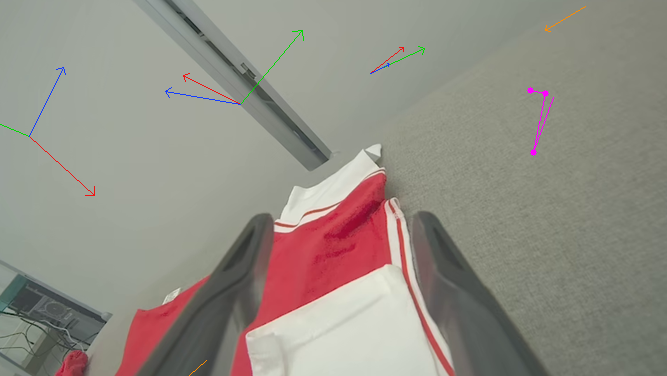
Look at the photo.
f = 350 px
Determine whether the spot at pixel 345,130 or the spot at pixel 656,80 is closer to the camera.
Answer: spot at pixel 656,80
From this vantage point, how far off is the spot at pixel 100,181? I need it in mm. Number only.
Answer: 823
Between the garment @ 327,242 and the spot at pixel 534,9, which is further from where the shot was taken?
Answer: spot at pixel 534,9
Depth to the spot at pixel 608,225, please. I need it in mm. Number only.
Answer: 163
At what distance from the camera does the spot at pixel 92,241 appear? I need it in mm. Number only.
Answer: 952
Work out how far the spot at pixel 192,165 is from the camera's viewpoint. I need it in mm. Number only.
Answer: 788
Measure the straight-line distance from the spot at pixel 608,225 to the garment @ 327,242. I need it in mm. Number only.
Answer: 174
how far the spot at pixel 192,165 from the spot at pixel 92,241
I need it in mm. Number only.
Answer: 433
